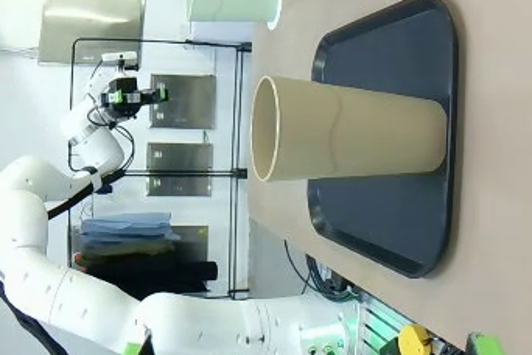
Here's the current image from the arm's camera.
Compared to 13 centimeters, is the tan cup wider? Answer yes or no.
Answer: no
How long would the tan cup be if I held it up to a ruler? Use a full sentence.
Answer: The longest side of the tan cup is approximately 16.9 centimeters.
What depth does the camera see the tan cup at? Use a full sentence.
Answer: From the lens, the tan cup is about 43.7 centimeters away.
